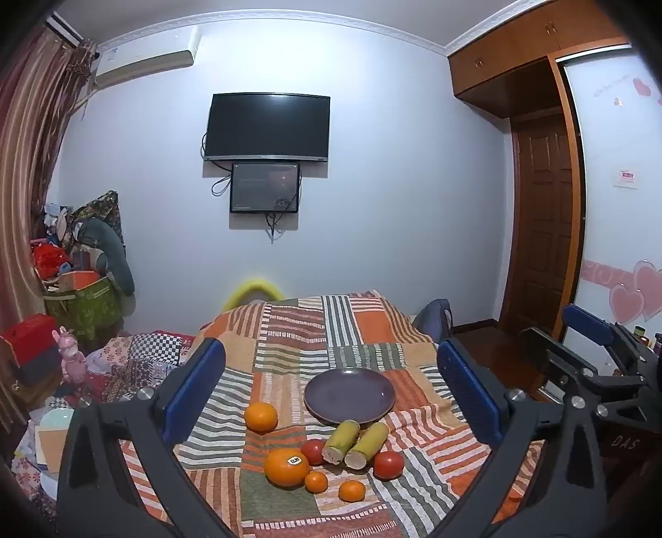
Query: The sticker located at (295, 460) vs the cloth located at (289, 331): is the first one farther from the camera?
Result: No.
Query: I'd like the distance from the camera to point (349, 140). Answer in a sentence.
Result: Relative to the camera, point (349, 140) sits at a depth of 58.4 inches.
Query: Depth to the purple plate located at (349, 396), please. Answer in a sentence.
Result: The purple plate located at (349, 396) has a depth from the camera of 20.0 inches.
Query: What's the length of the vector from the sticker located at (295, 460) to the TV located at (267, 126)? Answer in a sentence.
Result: As the crow flies, the sticker located at (295, 460) to the TV located at (267, 126) is 59.7 inches.
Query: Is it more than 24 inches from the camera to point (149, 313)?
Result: Yes.
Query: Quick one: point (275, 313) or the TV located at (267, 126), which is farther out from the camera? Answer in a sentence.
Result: Between the TV located at (267, 126) and point (275, 313), the greater distance from the camera belongs to the TV located at (267, 126).
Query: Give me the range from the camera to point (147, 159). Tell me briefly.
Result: The depth of point (147, 159) is 46.8 inches.
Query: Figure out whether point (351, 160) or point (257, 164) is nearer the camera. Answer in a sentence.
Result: Of point (257, 164) and point (351, 160), the shallower in depth is point (257, 164).
